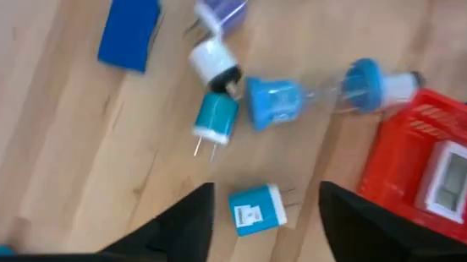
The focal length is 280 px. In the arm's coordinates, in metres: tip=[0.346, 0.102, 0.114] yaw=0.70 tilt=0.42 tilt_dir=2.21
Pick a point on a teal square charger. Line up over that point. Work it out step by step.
Teal square charger: pixel (256, 210)
Going straight down, the gripper lands at: (255, 180)
Error right in the picture ≈ -0.001 m
Error up in the picture ≈ -0.020 m
Picture right, in the arm's axes = (cos(yaw), sin(yaw)) = (cos(0.70), sin(0.70)) = (0.765, 0.644)
Picture up, in the arm's axes = (-sin(yaw), cos(yaw)) = (-0.644, 0.765)
Move = error right · picture right + error up · picture up = -0.001 · (0.765, 0.644) + (-0.020) · (-0.644, 0.765) = (0.012, -0.016) m
New position = tip + move = (0.346, 0.102) + (0.012, -0.016) = (0.358, 0.086) m
Length of the move = √(0.012² + (-0.016)²) = 0.02000 m
Lined up to begin with (within 0.02 m)? 0.02000 ≥ 0.02, so no
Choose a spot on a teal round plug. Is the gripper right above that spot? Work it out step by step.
Teal round plug: pixel (214, 118)
Going straight down, the gripper lands at: (255, 180)
Error right in the picture ≈ -0.032 m
Error up in the picture ≈ 0.047 m
Picture right, in the arm's axes = (cos(yaw), sin(yaw)) = (cos(0.70), sin(0.70)) = (0.765, 0.644)
Picture up, in the arm's axes = (-sin(yaw), cos(yaw)) = (-0.644, 0.765)
Move = error right · picture right + error up · picture up = -0.032 · (0.765, 0.644) + 0.047 · (-0.644, 0.765) = (-0.055, 0.015) m
New position = tip + move = (0.346, 0.102) + (-0.055, 0.015) = (0.291, 0.117) m
Length of the move = √((-0.055)² + 0.015²) = 0.057 m
Lined up (within 0.02 m)? 0.057 ≥ 0.02, so no
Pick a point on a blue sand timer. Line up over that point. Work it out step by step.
Blue sand timer: pixel (316, 93)
Going straight down, the gripper lands at: (255, 180)
Error right in the picture ≈ 0.054 m
Error up in the picture ≈ 0.076 m
Picture right, in the arm's axes = (cos(yaw), sin(yaw)) = (cos(0.70), sin(0.70)) = (0.765, 0.644)
Picture up, in the arm's axes = (-sin(yaw), cos(yaw)) = (-0.644, 0.765)
Move = error right · picture right + error up · picture up = 0.054 · (0.765, 0.644) + 0.076 · (-0.644, 0.765) = (-0.008, 0.093) m
New position = tip + move = (0.346, 0.102) + (-0.008, 0.093) = (0.338, 0.195) m
Length of the move = √((-0.008)² + 0.093²) = 0.093 m
Lined up to begin with (within 0.02 m)? 0.093 ≥ 0.02, so no
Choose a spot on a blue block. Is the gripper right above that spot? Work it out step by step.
Blue block: pixel (129, 34)
Going straight down, the gripper lands at: (255, 180)
Error right in the picture ≈ -0.101 m
Error up in the picture ≈ 0.116 m
Picture right, in the arm's axes = (cos(yaw), sin(yaw)) = (cos(0.70), sin(0.70)) = (0.765, 0.644)
Picture up, in the arm's axes = (-sin(yaw), cos(yaw)) = (-0.644, 0.765)
Move = error right · picture right + error up · picture up = -0.101 · (0.765, 0.644) + 0.116 · (-0.644, 0.765) = (-0.152, 0.024) m
New position = tip + move = (0.346, 0.102) + (-0.152, 0.024) = (0.194, 0.126) m
Length of the move = √((-0.152)² + 0.024²) = 0.154 m
Lined up (within 0.02 m)? 0.154 ≥ 0.02, so no
